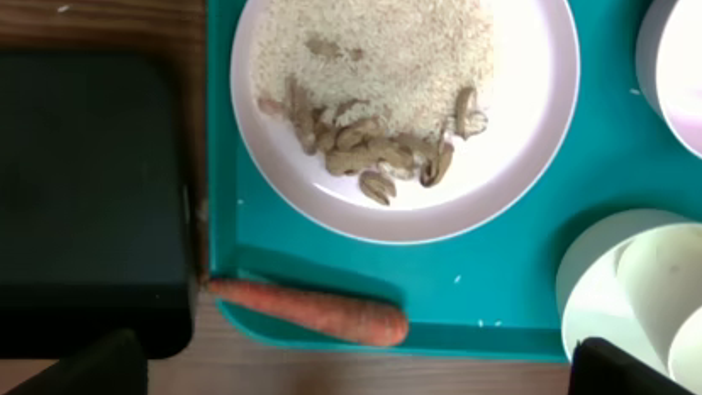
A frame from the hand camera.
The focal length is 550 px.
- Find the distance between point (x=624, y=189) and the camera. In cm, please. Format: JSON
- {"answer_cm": 33.4}
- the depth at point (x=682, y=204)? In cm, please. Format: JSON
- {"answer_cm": 33.9}
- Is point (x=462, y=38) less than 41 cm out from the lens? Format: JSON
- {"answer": true}
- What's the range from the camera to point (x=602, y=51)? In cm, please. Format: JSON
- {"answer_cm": 30.1}
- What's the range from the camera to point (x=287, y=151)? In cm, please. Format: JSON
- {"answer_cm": 31.7}
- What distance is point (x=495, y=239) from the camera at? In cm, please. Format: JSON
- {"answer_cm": 34.8}
